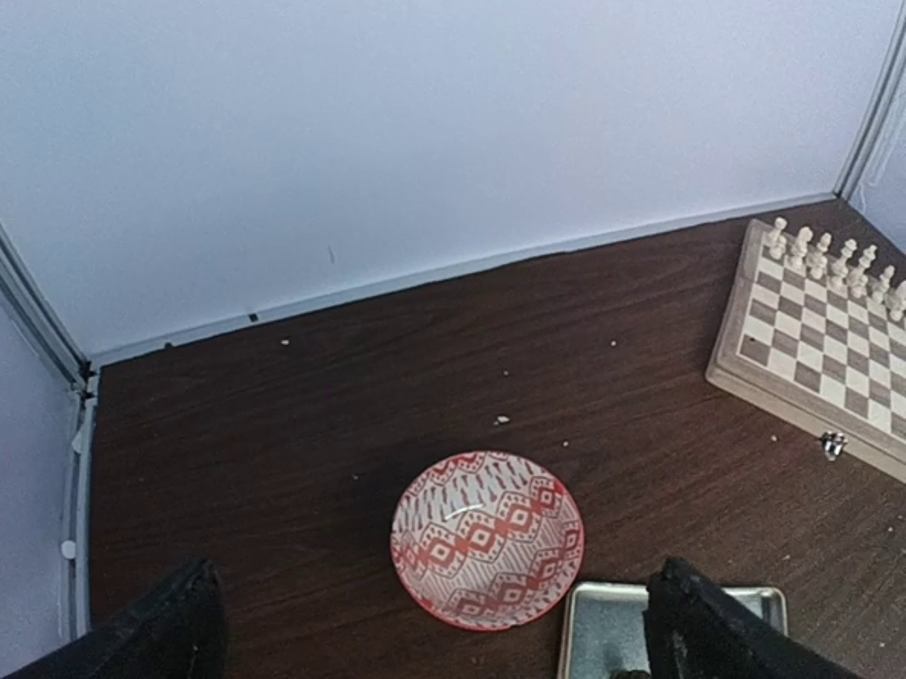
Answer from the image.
How far apart sideways are the gripper tips and the metal tray @ <603, 644>, and in what direction?
(a) left 0.112 meters
(b) right 0.112 meters

(b) right 0.112 meters

The metal tray @ <603, 644> — how far ahead of the fingertips along the approach axis?
(a) 0.111 meters
(b) 0.071 meters
(c) 0.270 meters
(d) 0.173 meters

(a) 0.111 meters

Does aligning the hand with the red-and-white patterned bowl @ <487, 533> involve moving right?
(a) No
(b) Yes

(b) Yes

How much do I need to move up or down, in my own frame, to center the gripper on the metal tray @ <603, 644>?
(a) up 0.223 meters
(b) down 0.223 meters

(b) down 0.223 meters

